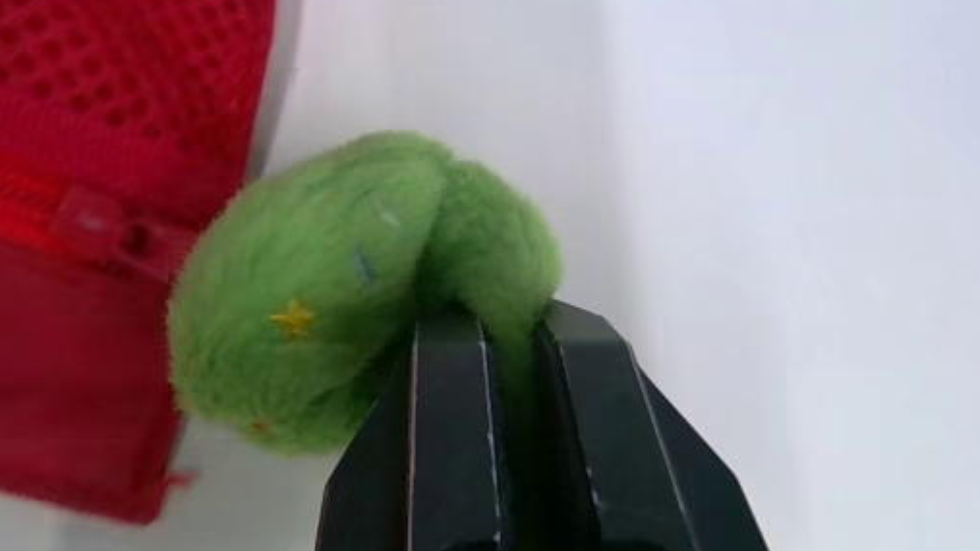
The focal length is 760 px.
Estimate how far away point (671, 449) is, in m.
0.065
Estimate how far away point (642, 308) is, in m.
0.150
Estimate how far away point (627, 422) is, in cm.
6.7
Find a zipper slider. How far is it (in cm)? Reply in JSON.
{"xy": [97, 229], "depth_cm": 11.6}
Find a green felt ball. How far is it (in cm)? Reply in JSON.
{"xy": [337, 285], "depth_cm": 8.6}
